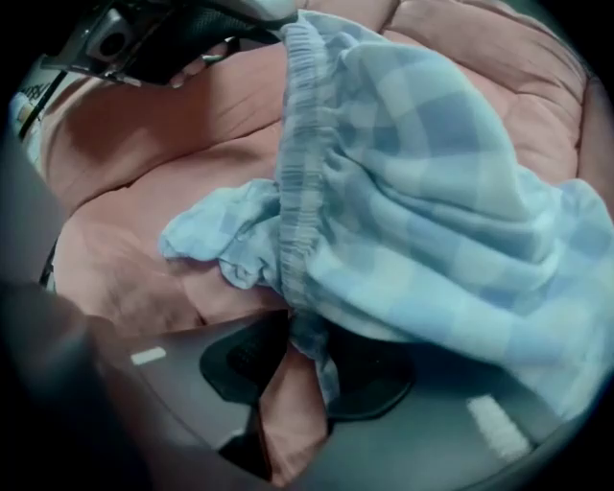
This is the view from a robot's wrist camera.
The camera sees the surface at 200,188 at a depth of 120mm.
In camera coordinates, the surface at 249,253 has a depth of 104mm.
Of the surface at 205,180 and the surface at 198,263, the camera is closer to the surface at 198,263.
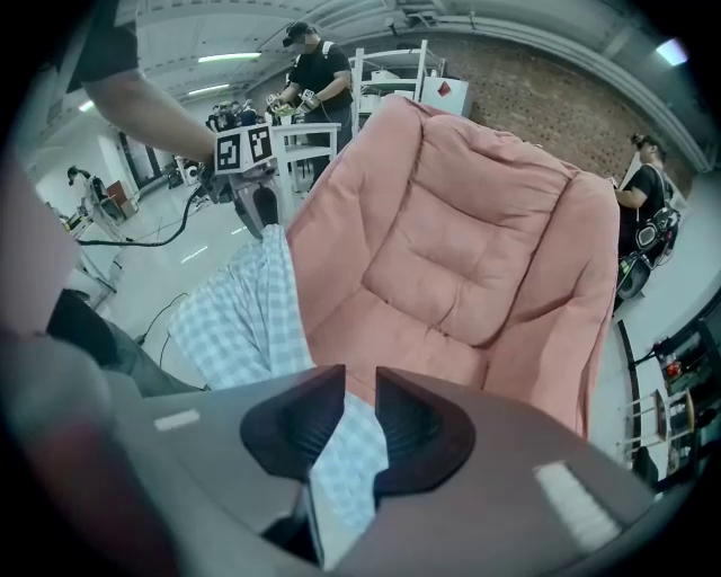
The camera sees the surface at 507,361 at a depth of 248mm.
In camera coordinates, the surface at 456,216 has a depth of 367mm.
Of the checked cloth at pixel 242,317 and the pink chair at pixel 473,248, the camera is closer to the checked cloth.
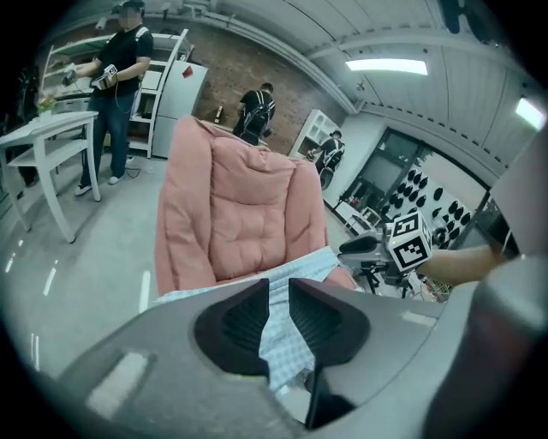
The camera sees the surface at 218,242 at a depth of 422mm.
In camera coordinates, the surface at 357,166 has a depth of 2665mm.
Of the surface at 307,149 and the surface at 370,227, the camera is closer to the surface at 370,227.
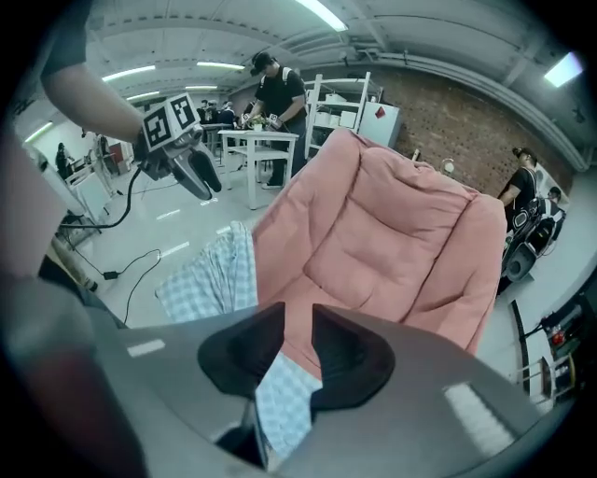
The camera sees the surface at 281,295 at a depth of 380mm.
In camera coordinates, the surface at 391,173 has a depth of 361mm.
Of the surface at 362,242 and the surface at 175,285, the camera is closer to the surface at 175,285.
